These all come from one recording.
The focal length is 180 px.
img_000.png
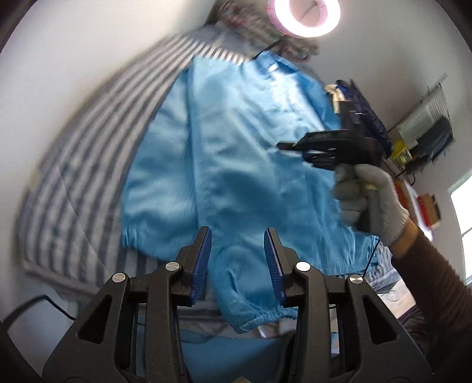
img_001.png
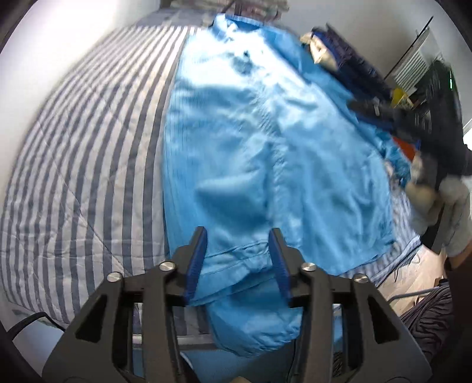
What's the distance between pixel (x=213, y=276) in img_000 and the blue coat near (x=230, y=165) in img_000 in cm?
16.0cm

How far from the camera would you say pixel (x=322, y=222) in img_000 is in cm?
31.3cm

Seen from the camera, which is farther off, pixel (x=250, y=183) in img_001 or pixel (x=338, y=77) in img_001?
Pixel (x=338, y=77) in img_001

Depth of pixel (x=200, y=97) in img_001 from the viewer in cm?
25.0cm

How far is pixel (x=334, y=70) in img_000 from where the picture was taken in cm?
140.8cm

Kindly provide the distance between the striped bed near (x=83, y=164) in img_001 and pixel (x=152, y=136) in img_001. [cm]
10.5cm

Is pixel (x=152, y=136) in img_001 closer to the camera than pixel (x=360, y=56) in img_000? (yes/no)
Yes

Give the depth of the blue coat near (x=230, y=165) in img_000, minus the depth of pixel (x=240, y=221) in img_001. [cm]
7.5cm

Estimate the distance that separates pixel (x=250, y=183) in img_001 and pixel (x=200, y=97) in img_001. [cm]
15.5cm

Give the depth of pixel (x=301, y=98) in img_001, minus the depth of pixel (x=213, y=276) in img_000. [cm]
18.8cm

